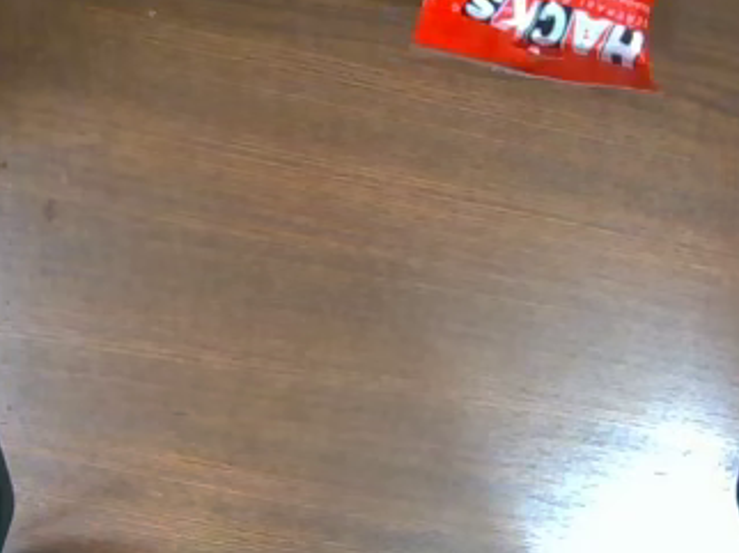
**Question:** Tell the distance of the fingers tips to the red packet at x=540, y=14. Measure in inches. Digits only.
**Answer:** 11.2

